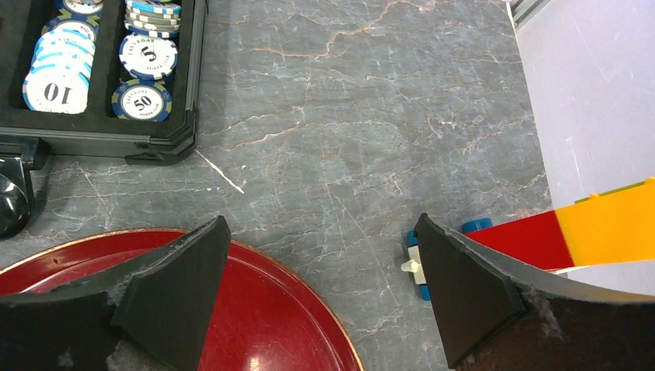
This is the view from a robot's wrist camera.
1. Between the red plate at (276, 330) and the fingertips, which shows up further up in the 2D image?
the fingertips
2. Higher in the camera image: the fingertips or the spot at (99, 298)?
the fingertips
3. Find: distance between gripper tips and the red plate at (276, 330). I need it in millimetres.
143
